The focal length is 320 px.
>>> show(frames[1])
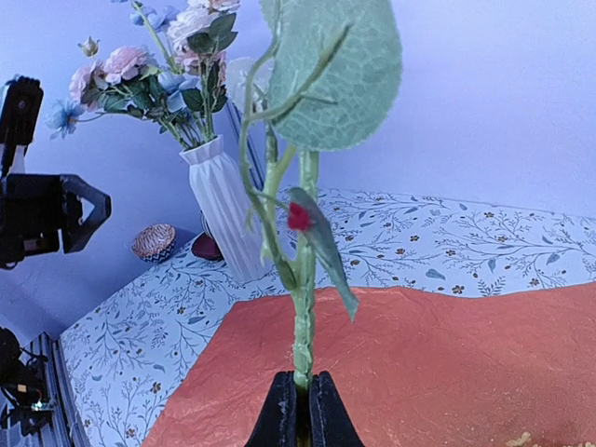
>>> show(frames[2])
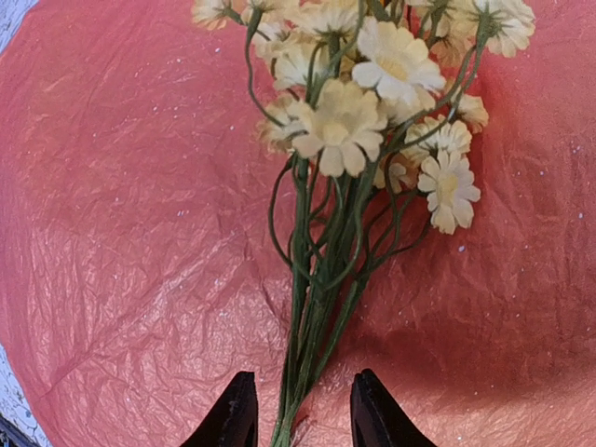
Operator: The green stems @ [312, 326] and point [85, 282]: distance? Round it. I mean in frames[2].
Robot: It's about 14 cm.
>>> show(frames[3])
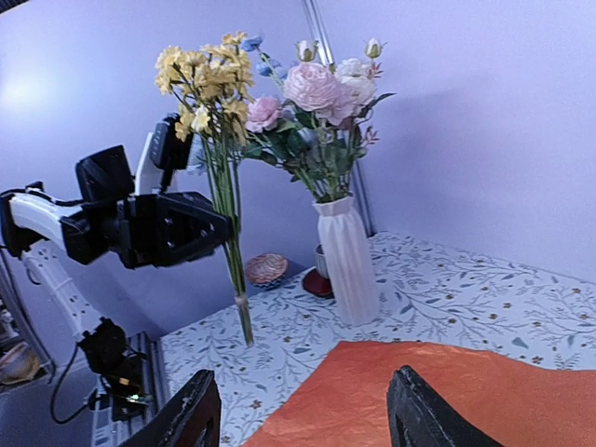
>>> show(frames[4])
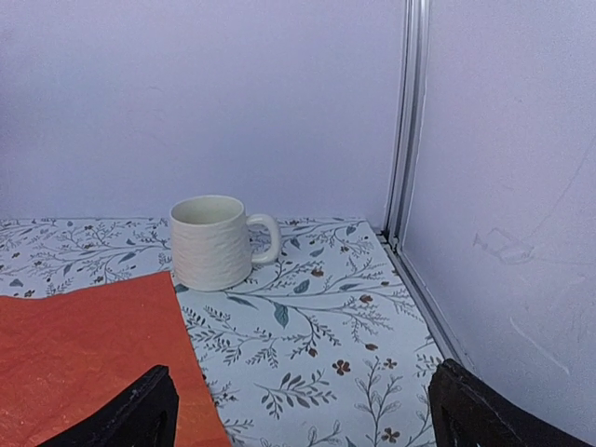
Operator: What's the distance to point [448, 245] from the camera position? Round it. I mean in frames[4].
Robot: Point [448, 245] sits about 39 cm away.
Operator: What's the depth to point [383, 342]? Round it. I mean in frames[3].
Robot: Approximately 47 cm.
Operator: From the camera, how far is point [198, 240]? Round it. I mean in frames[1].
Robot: 69 cm, roughly.
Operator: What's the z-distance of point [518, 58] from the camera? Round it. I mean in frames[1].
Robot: It's 35 cm away.
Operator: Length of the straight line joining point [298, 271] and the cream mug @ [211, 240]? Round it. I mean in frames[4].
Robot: ~12 cm
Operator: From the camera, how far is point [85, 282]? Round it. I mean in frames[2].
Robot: Around 16 cm.
